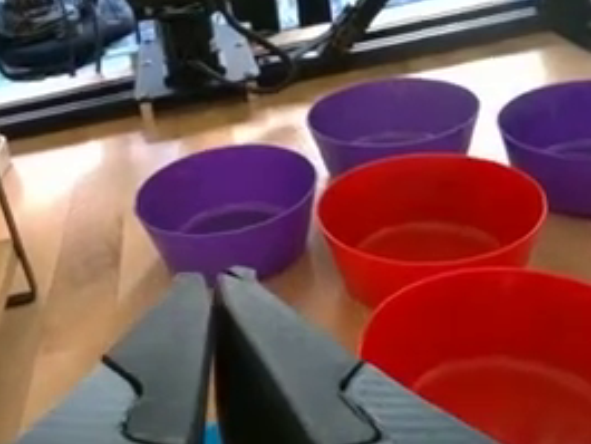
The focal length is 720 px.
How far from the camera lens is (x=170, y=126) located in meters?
0.688

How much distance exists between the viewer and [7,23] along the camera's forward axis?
2.681 m

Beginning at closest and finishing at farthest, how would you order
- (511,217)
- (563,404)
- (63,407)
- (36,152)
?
1. (63,407)
2. (563,404)
3. (511,217)
4. (36,152)

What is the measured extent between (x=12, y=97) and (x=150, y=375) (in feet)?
2.568

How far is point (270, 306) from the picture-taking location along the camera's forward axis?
0.300 feet

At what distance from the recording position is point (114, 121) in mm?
712

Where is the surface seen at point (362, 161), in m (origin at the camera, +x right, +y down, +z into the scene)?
(0.043, -0.042, 0.513)

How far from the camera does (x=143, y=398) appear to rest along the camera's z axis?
2.58 inches

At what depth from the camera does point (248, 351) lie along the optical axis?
82 millimetres

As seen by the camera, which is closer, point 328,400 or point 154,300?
point 328,400

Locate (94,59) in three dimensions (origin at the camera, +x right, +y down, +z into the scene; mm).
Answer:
(-772, -628, 2674)

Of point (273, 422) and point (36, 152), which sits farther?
point (36, 152)

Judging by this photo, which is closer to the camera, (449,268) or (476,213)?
(449,268)

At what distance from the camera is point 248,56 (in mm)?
733

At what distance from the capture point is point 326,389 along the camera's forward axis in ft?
0.232

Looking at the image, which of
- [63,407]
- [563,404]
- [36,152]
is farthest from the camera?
[36,152]

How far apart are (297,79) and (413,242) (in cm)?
31.5

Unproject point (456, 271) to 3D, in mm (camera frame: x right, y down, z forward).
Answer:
(72, 22, 362)

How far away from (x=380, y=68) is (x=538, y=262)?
1.103 ft

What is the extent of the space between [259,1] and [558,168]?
2.560ft

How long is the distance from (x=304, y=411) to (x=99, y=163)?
59.8cm

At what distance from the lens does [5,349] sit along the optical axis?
0.420 meters

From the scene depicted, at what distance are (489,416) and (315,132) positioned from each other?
0.245 metres
